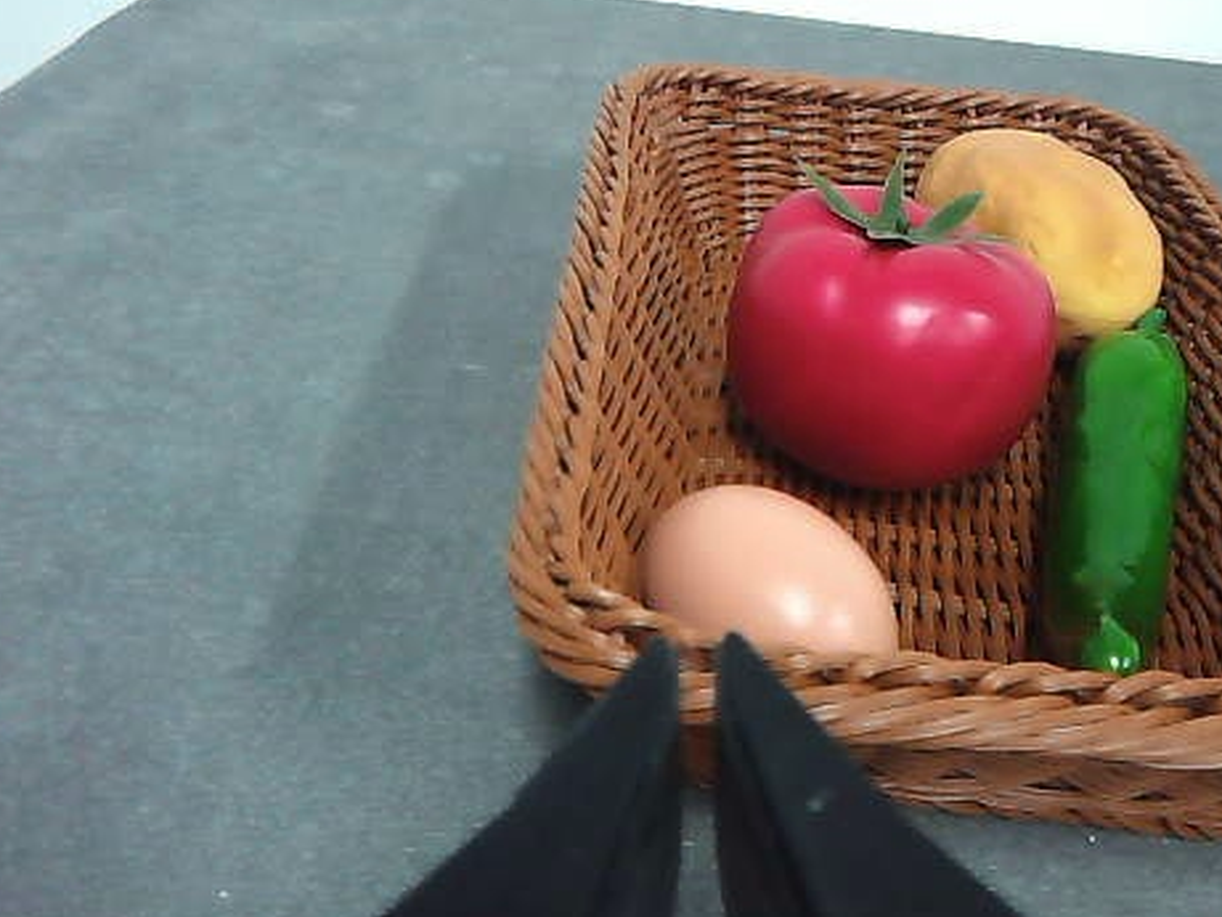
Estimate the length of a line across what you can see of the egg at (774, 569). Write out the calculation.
True size ≈ 5.1 cm
Edges: (642, 552), (886, 585)
Size in the image = sqrt((886 - 642)^2 + (585 - 552)^2) = 246 px
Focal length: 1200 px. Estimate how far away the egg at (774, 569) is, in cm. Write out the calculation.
Distance = focal length * true size / size in the image = 1200 * 5.1 / 246 = 24.9 cm
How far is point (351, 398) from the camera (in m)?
0.35
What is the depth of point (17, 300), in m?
0.38
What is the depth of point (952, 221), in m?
0.31
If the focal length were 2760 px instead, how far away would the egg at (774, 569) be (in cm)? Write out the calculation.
Distance = focal length * true size / size in the image = 2760 * 5.1 / 246 = 57.2 cm
